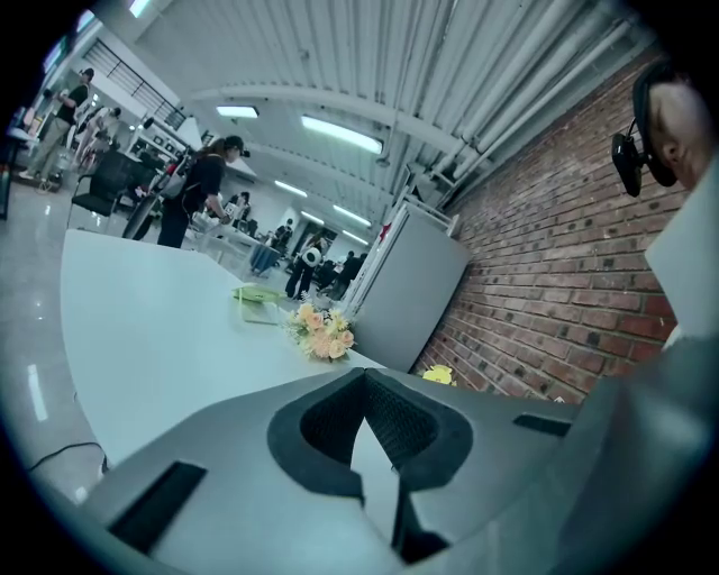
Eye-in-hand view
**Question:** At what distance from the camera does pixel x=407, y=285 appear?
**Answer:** ~99.4 cm.

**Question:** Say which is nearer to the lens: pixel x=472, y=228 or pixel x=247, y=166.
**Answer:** Pixel x=472, y=228.

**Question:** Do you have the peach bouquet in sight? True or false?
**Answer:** True.

